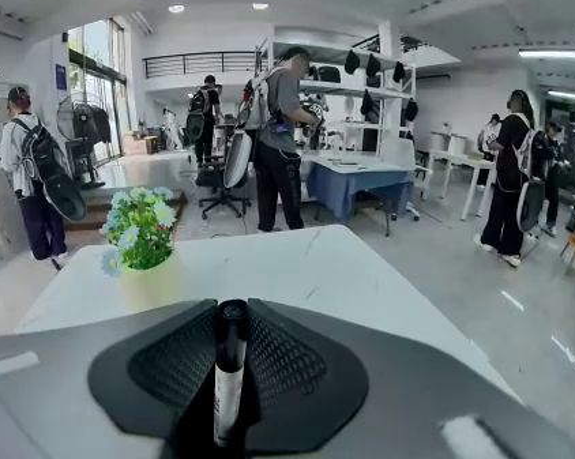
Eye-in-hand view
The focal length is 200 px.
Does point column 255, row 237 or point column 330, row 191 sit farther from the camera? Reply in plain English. Point column 330, row 191 sits farther back.
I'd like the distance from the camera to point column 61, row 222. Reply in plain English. It's about 1.15 m away.
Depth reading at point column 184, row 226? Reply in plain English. I'd estimate 1.94 m.
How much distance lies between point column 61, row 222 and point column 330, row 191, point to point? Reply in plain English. That's roughly 2.47 m.
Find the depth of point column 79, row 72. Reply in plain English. It's about 2.12 m away.
